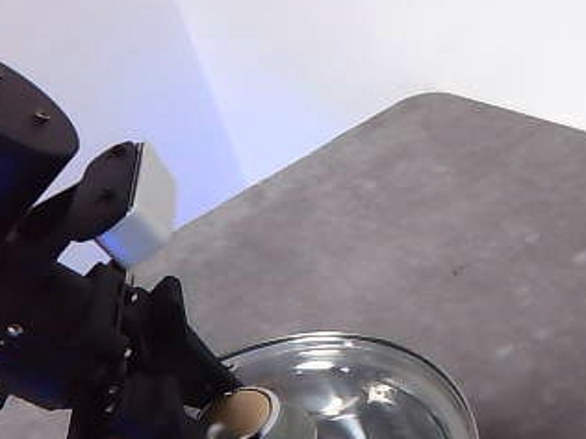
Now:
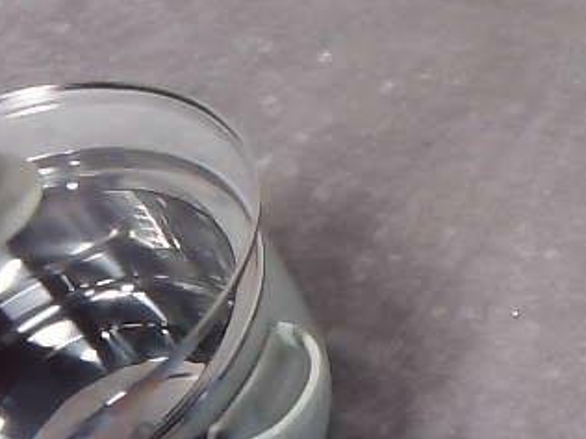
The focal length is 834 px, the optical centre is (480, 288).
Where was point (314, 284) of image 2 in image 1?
out of view
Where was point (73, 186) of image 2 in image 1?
[343, 372]
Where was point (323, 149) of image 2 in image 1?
[560, 351]
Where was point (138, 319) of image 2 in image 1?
out of view
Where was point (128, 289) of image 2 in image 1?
out of view
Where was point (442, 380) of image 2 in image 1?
out of view
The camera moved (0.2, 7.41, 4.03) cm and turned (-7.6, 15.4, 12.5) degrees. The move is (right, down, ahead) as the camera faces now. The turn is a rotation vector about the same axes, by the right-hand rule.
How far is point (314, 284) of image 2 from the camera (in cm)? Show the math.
Same point in image 1: out of view, so can't triangulate
Depth ≈ 55.9 cm
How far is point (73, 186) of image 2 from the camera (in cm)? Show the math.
Same point in image 1: (343, 372)
Lens distortion: small
With the camera's turn undone = (343, 372) rotated by (7.6, -15.4, -12.5) degrees = (111, 319)
Shift in y = 319 − 186 = 133 px
Pixels from centre = 319 − 288 = 31 px
Depth = (focal length × move down − pixels from centre × move ahead) / shift = (834 × 7.41 − 31 × 4.03) / 133 = (6179.94 − 124.93) / 133 = 6055.01 / 133 = 45.5 cm
